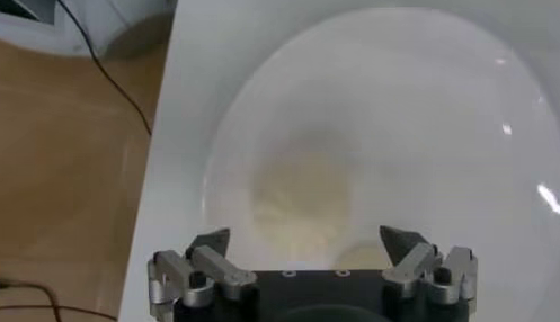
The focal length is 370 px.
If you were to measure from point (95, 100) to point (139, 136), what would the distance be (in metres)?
0.144

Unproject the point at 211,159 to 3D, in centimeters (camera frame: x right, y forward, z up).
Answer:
(-5.3, 29.1, 0.1)

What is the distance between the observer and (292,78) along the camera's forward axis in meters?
0.293

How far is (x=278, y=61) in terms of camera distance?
0.288 metres

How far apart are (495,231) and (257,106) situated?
0.246m

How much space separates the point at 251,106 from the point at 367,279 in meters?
0.170

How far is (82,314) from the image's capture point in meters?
1.046

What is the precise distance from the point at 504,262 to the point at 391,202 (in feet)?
0.423

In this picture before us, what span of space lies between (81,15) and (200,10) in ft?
2.012

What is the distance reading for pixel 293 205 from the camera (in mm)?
313

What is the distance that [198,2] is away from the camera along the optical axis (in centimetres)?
29.1

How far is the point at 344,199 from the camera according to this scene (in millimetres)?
319

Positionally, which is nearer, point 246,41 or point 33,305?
point 246,41

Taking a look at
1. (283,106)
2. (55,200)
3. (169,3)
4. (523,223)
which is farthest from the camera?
(55,200)

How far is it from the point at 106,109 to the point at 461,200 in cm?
92.1

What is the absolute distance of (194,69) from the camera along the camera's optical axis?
0.973 ft

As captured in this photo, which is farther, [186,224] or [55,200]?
[55,200]

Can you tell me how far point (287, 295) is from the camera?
0.501 feet

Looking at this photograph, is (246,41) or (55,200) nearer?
(246,41)

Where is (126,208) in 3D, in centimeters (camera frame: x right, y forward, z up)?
(-41.8, 102.7, -13.0)

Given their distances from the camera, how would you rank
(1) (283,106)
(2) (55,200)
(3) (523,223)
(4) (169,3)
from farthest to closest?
(2) (55,200) > (4) (169,3) > (3) (523,223) > (1) (283,106)

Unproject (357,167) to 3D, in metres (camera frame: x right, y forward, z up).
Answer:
(0.067, 0.316, -0.005)

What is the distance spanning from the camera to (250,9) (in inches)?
11.63
